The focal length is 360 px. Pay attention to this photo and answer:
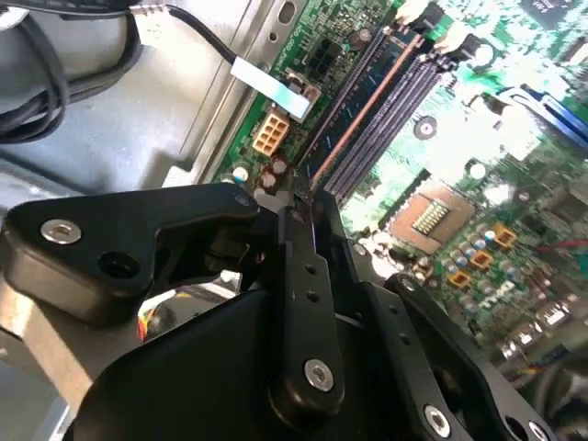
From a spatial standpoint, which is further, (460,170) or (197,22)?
(460,170)

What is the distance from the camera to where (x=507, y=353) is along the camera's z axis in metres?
0.260

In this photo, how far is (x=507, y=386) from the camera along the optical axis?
8.7 centimetres

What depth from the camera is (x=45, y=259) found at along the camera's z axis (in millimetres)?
62

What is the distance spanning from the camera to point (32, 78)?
6.88 inches

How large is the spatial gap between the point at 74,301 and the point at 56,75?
134mm

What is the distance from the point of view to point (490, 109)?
7.01 inches

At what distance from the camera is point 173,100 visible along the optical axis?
187mm

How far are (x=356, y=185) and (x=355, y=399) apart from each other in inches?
5.29

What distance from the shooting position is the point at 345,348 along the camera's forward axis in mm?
82

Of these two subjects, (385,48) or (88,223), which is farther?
(385,48)

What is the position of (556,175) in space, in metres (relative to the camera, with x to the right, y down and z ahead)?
(0.145, -0.024, 0.199)

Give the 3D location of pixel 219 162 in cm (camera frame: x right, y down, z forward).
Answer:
(-3.9, -3.1, 19.3)

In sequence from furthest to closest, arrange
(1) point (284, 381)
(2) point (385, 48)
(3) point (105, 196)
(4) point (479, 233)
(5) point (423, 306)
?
(4) point (479, 233) > (2) point (385, 48) > (5) point (423, 306) > (3) point (105, 196) > (1) point (284, 381)

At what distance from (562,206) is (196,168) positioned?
21.0cm

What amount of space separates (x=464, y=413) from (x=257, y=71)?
138 millimetres

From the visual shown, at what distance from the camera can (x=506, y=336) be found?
0.264 meters

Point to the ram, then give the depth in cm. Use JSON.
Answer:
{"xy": [355, 115], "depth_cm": 14.2}
